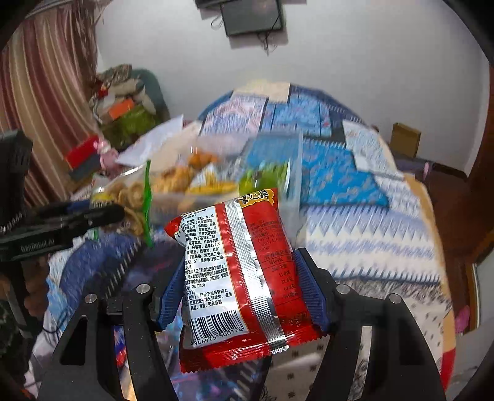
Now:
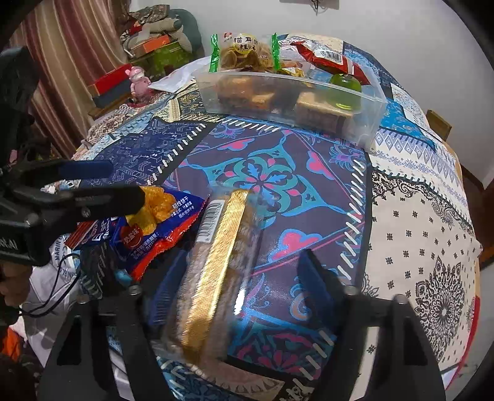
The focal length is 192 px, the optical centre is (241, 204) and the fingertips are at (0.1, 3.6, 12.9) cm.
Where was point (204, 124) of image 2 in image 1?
[140, 242]
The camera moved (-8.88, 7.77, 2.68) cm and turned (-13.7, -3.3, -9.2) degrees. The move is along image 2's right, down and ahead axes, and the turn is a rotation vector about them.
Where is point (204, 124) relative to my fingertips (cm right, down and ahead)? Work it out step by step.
Match in image 1: (140, 242)
Lens distortion: too large to triangulate
Estimated depth ~ 24.3 cm
Right of the camera ~ -5.0 cm
Down from the camera ~ -11.0 cm
Offset = (right, down, depth) - fingertips = (-5.0, -11.0, 24.3) - (0.1, 3.6, 12.9) = (-5.1, -14.6, 11.4) cm
Would the fingertips close on that exact spot? no
